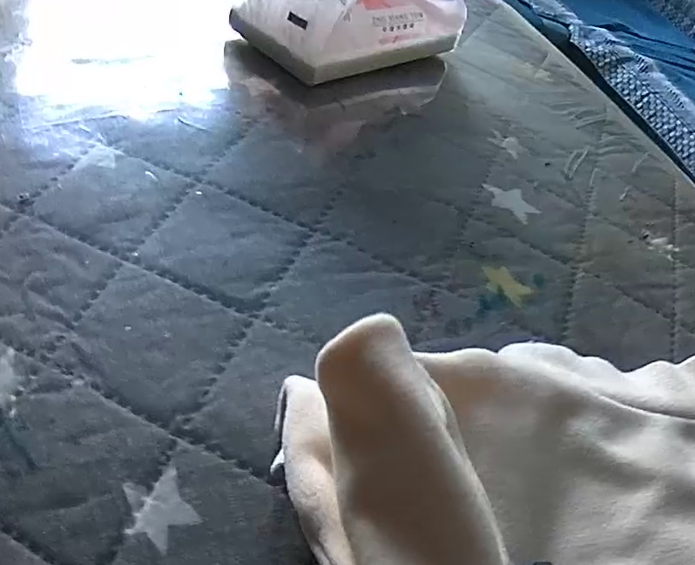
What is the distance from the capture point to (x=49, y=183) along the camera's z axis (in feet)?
0.836

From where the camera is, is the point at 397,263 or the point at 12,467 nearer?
the point at 12,467

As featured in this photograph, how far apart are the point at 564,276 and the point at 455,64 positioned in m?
0.190

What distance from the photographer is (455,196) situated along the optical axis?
0.300 m

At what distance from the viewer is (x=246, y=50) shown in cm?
36.1

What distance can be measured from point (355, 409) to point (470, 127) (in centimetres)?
24.7

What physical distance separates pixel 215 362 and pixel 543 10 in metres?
1.611

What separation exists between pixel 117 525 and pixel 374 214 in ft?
0.543

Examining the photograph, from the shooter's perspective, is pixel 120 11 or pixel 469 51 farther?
pixel 469 51

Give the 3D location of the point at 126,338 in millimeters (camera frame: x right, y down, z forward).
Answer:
(-75, 16, 210)

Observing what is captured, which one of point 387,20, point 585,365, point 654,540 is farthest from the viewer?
point 387,20

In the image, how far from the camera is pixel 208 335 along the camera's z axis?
8.55 inches

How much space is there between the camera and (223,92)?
12.71 inches

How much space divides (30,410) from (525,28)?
1.495 feet

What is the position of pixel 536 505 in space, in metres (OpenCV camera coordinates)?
(0.051, 0.060, 0.163)

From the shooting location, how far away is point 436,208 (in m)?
0.291

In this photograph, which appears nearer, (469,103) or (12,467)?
(12,467)

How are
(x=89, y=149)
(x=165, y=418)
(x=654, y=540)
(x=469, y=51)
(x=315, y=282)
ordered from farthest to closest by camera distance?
(x=469, y=51), (x=89, y=149), (x=315, y=282), (x=165, y=418), (x=654, y=540)

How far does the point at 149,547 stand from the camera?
0.163 meters

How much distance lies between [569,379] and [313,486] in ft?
0.297

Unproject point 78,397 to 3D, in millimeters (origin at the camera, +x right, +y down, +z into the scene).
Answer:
(-86, 32, 191)

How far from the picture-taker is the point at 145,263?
9.21 inches

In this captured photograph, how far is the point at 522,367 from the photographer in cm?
18.6
